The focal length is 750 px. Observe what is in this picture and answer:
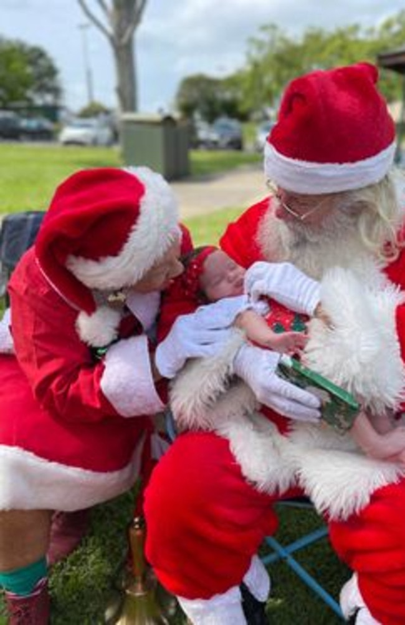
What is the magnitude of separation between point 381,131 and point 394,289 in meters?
0.40

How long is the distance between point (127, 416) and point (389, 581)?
76cm

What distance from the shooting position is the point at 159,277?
1.88m

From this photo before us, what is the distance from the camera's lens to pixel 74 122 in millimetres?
37625

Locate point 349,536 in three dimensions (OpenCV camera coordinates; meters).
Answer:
(0.34, 0.51, 1.72)

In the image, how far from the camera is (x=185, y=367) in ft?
6.30

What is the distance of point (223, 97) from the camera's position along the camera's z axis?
211 ft

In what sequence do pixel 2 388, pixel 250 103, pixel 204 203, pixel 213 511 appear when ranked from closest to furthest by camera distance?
pixel 213 511 < pixel 2 388 < pixel 204 203 < pixel 250 103

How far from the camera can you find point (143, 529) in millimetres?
2146

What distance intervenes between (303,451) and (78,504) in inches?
26.1

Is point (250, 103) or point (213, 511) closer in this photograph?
point (213, 511)

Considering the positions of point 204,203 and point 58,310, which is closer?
point 58,310

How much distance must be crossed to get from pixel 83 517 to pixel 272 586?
2.29 feet

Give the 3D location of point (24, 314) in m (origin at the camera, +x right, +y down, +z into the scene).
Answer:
(-0.46, 0.01, 1.95)

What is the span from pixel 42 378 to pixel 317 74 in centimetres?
104

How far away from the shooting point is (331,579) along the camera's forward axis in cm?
247

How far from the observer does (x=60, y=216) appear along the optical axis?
5.75 feet

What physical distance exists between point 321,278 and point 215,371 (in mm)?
384

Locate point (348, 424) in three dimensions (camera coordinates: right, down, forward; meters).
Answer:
(0.33, 0.26, 1.71)

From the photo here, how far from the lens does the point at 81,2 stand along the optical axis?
16.2m

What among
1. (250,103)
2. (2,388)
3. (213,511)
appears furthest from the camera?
(250,103)

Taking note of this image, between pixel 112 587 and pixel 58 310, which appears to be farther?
pixel 112 587

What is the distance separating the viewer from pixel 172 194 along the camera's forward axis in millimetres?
1930
